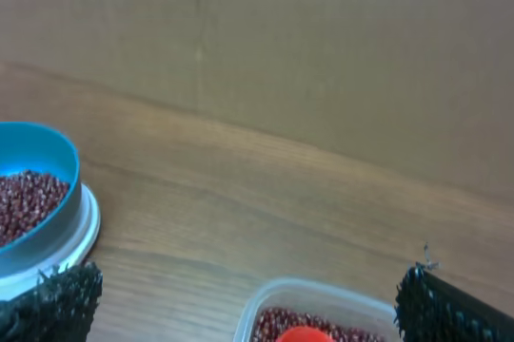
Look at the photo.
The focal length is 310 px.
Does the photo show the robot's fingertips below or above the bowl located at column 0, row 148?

below

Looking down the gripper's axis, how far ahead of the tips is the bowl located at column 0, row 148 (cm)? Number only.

23.9

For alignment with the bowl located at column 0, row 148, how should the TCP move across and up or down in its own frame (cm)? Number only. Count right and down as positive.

-27.7, 4.6

